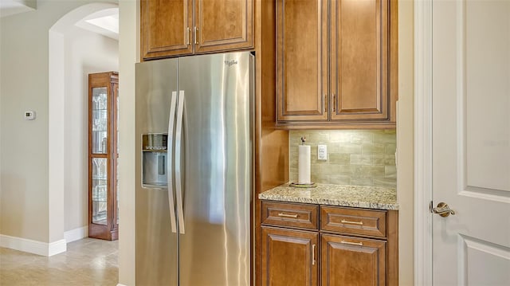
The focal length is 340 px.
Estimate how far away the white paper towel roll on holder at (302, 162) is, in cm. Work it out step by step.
Edge pixels: (305, 137), (293, 187)
Actual size ≈ 37.0 cm
Size in pixels = sqrt((305 - 293)^2 + (187 - 137)^2) = 51 px
Depth = focal length * actual size / size in pixels = 340 * 37.0 / 51 = 246.7 cm
